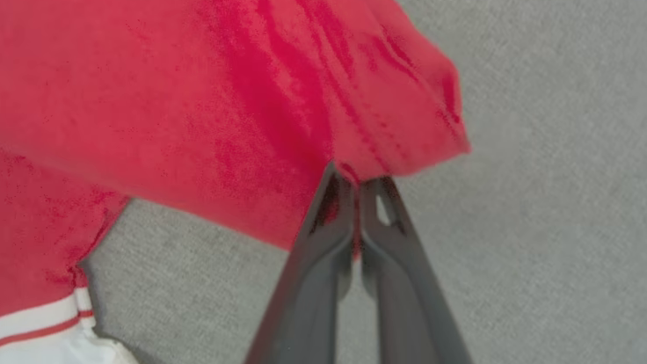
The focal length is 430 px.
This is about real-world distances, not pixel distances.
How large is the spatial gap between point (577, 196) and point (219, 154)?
0.663ft

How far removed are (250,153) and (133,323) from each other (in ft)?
0.337

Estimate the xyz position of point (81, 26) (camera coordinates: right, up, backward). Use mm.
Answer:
(-109, 70, -192)

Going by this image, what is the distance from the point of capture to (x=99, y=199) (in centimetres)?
21.1

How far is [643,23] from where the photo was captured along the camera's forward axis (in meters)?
0.241

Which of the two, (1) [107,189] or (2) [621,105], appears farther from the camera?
(2) [621,105]

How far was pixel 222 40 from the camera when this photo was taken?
198 millimetres

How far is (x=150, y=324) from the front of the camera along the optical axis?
0.733 feet

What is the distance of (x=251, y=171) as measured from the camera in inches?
8.16

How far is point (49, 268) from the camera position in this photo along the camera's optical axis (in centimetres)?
21.3

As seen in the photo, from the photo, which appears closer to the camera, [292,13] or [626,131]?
[292,13]

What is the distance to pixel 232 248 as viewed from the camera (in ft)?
0.720

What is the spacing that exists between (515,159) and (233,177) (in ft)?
0.499

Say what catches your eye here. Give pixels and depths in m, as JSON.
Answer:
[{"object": "garment", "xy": [95, 33], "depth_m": 0.193}, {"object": "grey cushion", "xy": [579, 141], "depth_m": 0.239}]

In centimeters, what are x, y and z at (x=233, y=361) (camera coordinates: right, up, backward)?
(-4.6, -9.2, -23.1)

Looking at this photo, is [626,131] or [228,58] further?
[626,131]

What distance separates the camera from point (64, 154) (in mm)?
200

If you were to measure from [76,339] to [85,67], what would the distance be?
128 millimetres
